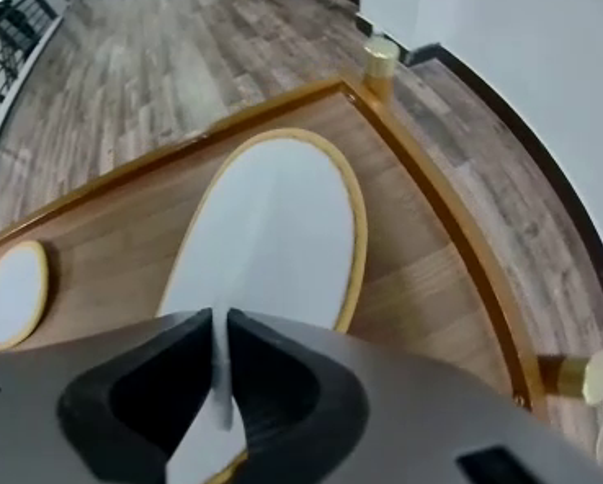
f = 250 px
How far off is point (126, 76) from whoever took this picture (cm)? 123.4 cm.
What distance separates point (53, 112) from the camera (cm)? 123.1 cm.
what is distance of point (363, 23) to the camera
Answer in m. 1.080 m.
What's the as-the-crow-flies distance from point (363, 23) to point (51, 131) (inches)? 93.2 in.
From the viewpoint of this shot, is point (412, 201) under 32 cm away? Yes.
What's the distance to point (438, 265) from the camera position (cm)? 15.5 cm.
